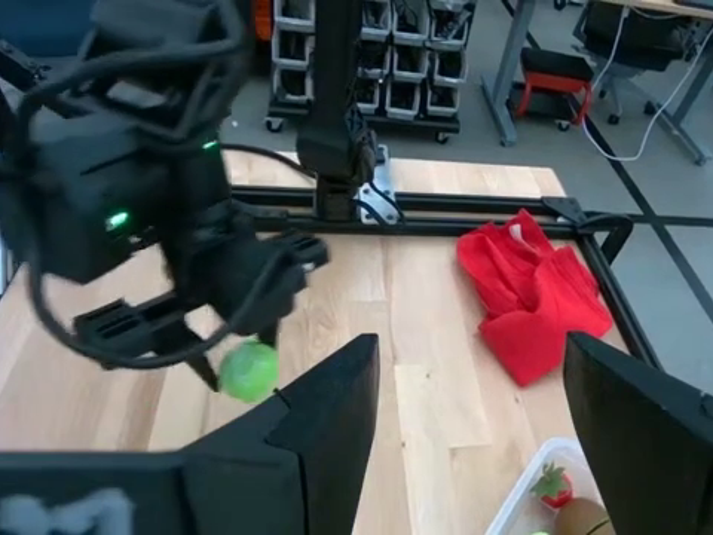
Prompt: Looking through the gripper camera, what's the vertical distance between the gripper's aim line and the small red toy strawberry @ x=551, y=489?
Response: 289 mm down

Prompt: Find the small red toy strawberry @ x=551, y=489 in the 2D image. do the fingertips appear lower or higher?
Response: higher

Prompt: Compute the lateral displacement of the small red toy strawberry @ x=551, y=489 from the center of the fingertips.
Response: 107 mm to the right

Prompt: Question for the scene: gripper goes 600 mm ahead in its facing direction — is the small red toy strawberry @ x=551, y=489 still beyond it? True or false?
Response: false

